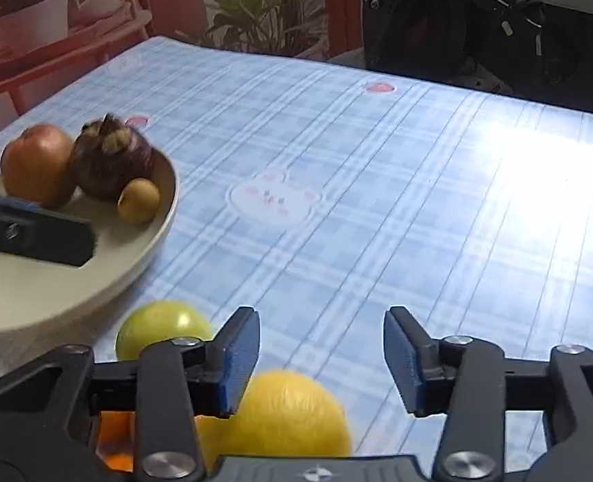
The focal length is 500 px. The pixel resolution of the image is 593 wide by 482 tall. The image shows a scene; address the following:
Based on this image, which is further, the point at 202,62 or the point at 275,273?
the point at 202,62

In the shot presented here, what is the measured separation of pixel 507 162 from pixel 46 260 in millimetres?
292

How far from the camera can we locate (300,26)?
1.06m

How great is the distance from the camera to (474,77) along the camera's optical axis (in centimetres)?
116.9

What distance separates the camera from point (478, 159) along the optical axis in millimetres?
338

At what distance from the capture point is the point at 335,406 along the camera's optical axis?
0.18 metres

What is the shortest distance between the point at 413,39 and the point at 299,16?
11.83 inches

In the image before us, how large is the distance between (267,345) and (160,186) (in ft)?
0.47

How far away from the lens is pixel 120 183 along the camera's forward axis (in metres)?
0.33

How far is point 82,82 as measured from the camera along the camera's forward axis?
551 millimetres

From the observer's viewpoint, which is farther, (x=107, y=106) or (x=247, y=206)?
(x=107, y=106)

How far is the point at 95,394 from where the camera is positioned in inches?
3.42

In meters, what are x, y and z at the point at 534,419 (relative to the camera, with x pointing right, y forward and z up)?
(0.102, 0.198, -0.080)

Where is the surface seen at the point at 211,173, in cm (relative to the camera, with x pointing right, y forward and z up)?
(-6.2, 37.0, 4.9)

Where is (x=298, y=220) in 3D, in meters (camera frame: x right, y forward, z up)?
(0.001, 0.320, 0.013)

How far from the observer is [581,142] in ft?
1.10

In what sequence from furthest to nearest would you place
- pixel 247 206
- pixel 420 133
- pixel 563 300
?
pixel 420 133 > pixel 247 206 > pixel 563 300

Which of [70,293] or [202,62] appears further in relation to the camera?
[202,62]

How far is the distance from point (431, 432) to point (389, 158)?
8.06 inches

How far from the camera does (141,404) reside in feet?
0.25

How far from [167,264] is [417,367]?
231 millimetres

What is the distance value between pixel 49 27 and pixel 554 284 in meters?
0.89

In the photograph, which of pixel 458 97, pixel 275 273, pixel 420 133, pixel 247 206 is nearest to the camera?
pixel 275 273
